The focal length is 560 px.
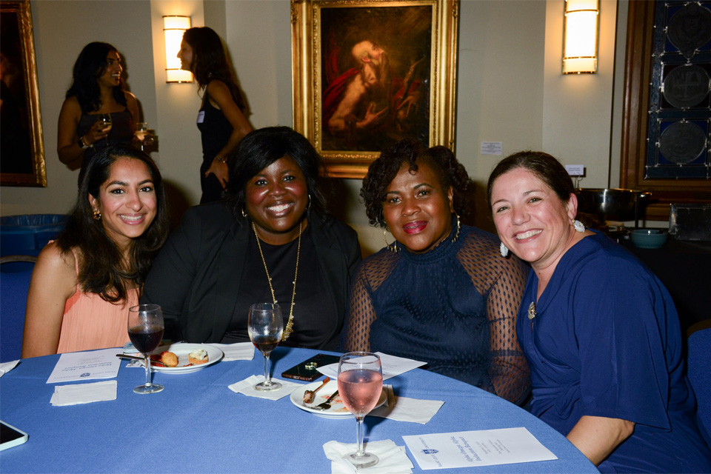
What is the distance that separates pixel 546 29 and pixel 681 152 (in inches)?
68.5

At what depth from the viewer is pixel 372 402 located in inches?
42.8

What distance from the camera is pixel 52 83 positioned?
5715 millimetres

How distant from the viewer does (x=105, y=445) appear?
1.15 metres

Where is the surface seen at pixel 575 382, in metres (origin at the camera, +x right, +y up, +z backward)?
(0.61, -0.40, -1.54)

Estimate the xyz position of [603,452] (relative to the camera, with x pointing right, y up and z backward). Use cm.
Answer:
(60, -52, -135)

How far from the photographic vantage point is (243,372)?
1.58 metres

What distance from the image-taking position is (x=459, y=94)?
5.45 metres

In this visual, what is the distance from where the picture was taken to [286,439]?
1175 millimetres

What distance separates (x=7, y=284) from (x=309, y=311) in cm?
117

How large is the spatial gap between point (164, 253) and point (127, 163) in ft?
1.28

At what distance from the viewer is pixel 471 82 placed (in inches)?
213

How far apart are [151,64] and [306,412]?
4793 millimetres

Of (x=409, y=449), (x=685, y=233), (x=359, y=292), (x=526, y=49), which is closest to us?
(x=409, y=449)

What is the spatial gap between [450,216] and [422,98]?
137 inches

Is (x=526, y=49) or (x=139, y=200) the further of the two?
(x=526, y=49)

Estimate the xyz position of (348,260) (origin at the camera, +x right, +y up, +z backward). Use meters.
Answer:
(-0.03, -0.10, -2.48)

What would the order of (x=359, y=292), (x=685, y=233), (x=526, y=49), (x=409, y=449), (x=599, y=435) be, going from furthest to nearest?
(x=526, y=49) > (x=685, y=233) > (x=359, y=292) > (x=599, y=435) > (x=409, y=449)

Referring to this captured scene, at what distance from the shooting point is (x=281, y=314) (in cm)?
152

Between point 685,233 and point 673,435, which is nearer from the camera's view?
point 673,435

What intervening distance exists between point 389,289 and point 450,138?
3514 mm

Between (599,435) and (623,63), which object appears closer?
(599,435)

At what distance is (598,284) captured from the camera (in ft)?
4.80
